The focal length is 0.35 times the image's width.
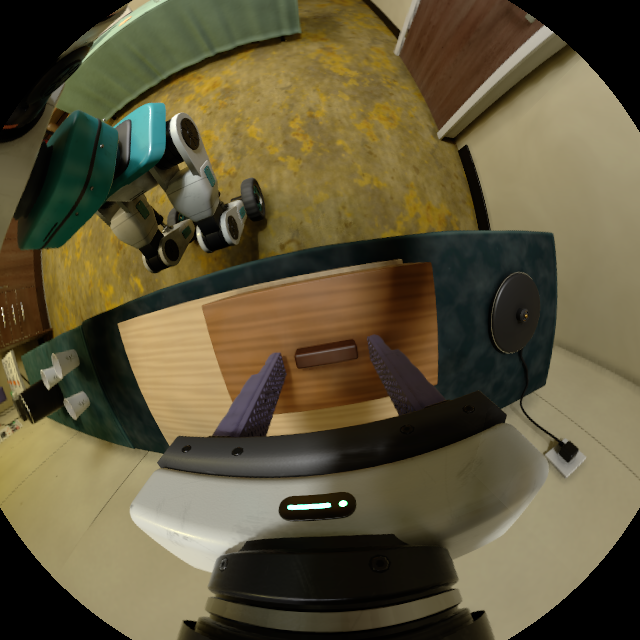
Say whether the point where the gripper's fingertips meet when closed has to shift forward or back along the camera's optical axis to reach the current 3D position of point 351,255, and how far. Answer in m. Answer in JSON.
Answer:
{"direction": "forward", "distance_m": 0.109}

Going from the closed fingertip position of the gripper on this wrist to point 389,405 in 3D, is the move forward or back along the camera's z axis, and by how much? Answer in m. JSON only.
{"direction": "forward", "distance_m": 0.154}

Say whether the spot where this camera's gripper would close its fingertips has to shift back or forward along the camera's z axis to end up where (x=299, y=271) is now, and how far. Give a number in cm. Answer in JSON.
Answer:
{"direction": "forward", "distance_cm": 11.5}

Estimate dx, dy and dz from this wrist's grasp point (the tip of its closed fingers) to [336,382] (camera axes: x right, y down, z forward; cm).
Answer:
(1.2, 3.3, 2.7)

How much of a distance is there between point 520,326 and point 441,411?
0.432 m

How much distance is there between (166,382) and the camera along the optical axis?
14.16 inches

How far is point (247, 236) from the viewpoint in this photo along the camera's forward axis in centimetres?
101.7

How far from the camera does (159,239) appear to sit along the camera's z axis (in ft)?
2.009

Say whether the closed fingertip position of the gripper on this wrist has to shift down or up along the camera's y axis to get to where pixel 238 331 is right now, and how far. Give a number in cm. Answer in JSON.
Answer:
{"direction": "up", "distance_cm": 2.2}

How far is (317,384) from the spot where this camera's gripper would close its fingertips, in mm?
46

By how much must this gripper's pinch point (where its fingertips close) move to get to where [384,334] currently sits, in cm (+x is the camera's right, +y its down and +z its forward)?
(6.0, -1.9, 1.5)

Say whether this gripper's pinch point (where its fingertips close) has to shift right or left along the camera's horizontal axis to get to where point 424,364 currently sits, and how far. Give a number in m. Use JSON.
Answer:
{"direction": "right", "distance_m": 0.111}

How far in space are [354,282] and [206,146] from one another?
1.362 meters

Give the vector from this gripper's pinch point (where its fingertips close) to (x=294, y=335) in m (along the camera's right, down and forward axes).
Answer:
(-0.031, -0.018, 0.016)

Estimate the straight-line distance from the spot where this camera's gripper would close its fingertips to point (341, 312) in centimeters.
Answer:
4.5

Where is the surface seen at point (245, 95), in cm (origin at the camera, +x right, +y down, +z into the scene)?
(-45.2, -136.2, 80.8)

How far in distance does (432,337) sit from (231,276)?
0.291 metres

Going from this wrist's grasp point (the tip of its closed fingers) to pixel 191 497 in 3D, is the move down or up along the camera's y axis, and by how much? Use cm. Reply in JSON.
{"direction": "down", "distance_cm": 1.9}

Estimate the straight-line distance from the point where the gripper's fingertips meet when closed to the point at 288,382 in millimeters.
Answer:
59

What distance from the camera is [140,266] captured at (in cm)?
104.6
